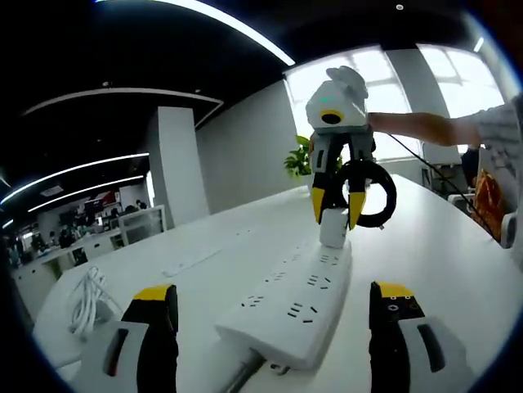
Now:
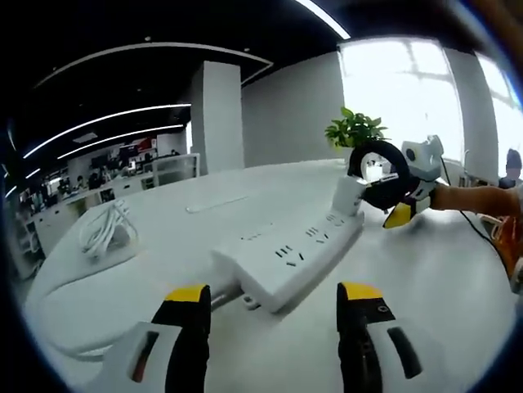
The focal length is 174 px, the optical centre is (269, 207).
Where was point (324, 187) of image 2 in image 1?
[299, 222]
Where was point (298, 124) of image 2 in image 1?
[255, 160]
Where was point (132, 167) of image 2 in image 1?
[99, 223]
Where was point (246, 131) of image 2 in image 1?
[205, 175]
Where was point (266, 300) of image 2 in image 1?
[297, 363]
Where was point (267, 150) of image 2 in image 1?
[229, 191]
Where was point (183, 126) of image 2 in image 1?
[143, 177]
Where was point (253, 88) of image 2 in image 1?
[207, 129]
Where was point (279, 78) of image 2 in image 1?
[230, 116]
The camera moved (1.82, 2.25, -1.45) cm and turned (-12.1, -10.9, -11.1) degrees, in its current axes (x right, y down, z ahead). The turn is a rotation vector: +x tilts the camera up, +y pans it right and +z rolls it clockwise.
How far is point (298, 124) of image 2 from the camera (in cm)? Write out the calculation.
Same point in image 1: (255, 160)
Lens distortion: too large to triangulate
Estimated depth ≈ 257.4 cm
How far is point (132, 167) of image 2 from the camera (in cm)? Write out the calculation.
Same point in image 1: (99, 223)
Lens distortion: too large to triangulate
Estimated depth ≈ 349.8 cm
